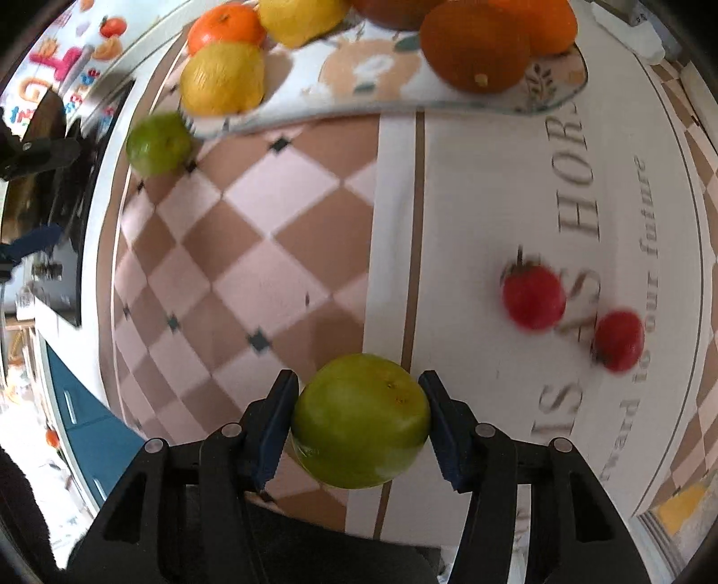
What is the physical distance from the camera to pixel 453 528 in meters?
0.13

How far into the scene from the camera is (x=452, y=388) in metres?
0.13

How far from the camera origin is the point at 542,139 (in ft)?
0.35

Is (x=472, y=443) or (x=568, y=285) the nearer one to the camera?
(x=472, y=443)

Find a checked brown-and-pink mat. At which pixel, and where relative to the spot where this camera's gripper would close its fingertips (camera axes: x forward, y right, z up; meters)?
(251, 234), offset (0.022, -0.063, 0.078)

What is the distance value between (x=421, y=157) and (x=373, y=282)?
0.07 m

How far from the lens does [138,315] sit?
18.8 cm

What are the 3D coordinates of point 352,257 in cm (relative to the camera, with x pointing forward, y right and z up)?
(13.7, -0.2, 2.3)

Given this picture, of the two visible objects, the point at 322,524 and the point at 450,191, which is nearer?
the point at 450,191

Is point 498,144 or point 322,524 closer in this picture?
point 498,144

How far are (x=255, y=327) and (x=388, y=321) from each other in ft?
0.25

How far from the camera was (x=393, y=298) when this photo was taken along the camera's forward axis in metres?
0.13

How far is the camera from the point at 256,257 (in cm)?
15.1

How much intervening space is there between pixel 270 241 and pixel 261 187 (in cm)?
3.6

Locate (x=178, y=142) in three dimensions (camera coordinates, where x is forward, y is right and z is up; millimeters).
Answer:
(141, -127, 115)

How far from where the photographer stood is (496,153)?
0.375ft

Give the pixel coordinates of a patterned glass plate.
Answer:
(386,97)

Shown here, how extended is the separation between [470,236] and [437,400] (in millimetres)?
77

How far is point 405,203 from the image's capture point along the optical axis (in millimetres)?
128
